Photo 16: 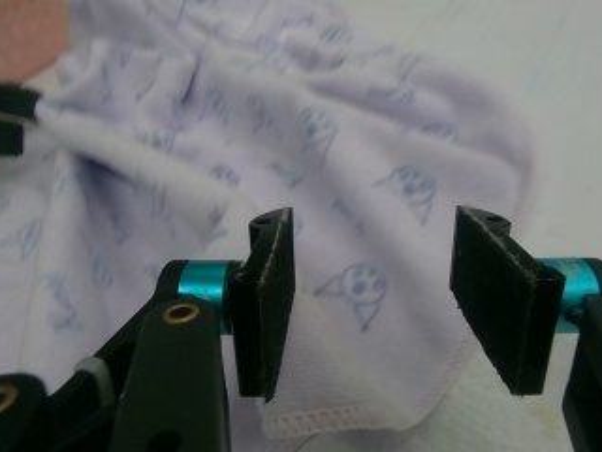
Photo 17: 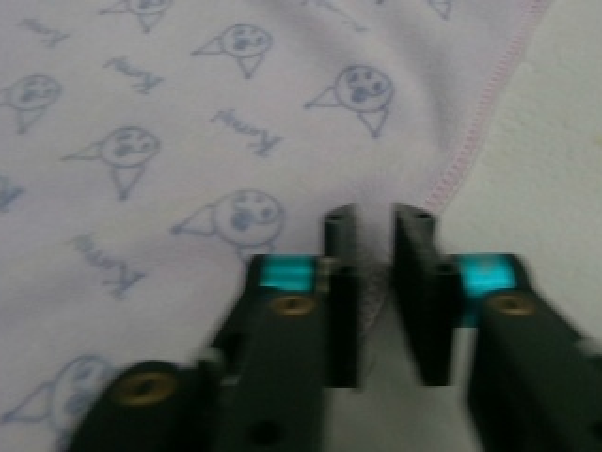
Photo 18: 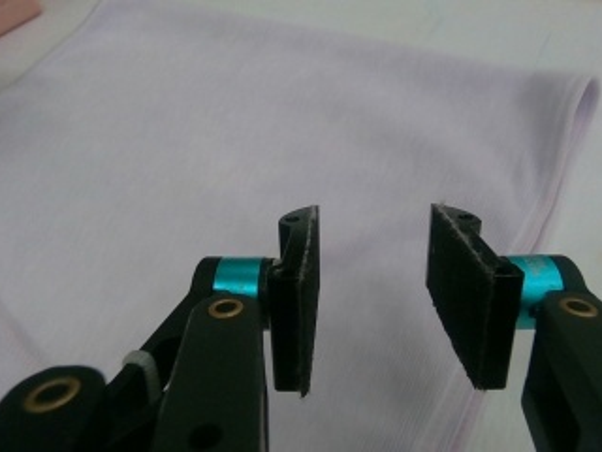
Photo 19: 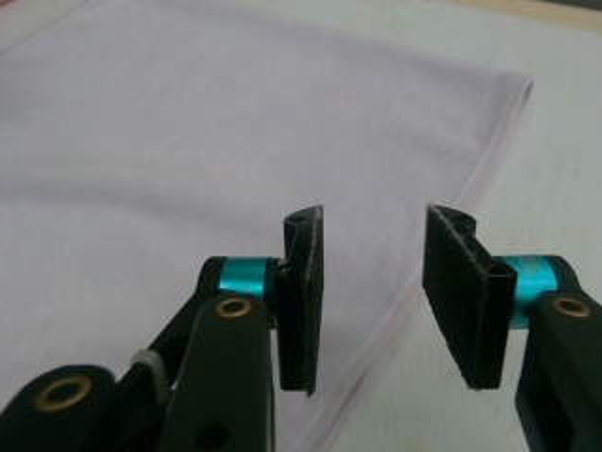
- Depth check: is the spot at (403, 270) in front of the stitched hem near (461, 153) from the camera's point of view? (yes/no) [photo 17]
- yes
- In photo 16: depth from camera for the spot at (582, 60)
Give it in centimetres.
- 22 centimeters, roughly.
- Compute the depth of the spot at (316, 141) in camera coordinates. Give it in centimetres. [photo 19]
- Depth: 24 centimeters.
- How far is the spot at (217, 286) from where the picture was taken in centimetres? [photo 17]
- Its depth is about 12 centimeters.
